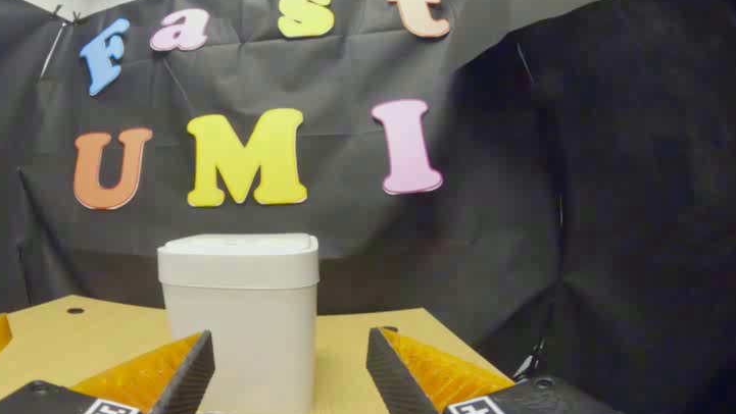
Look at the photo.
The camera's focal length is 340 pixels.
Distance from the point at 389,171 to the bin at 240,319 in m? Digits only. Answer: 0.635
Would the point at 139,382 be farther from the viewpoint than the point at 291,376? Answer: No.
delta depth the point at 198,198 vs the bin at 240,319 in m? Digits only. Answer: 0.513
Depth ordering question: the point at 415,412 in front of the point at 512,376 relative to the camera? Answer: Yes.
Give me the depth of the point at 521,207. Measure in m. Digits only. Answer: 0.888
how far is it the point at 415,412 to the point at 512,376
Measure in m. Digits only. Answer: 1.104
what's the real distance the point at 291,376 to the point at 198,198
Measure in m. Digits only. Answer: 0.695
